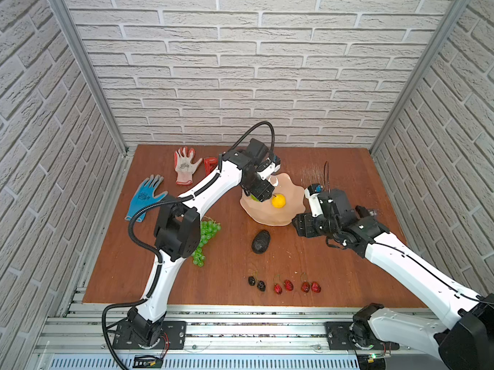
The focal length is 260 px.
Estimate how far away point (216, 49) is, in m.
0.92
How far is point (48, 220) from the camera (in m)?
0.77
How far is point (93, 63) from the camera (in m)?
0.96
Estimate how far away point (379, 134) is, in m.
1.21
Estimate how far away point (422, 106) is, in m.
0.98
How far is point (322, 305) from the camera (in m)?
0.81
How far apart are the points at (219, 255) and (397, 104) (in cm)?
93.4
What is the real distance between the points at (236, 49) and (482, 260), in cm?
97.9
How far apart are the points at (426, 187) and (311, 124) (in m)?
0.51
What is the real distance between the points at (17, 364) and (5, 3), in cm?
89.0
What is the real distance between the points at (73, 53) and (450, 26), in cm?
123.7
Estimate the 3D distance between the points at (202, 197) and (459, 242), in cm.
79.9
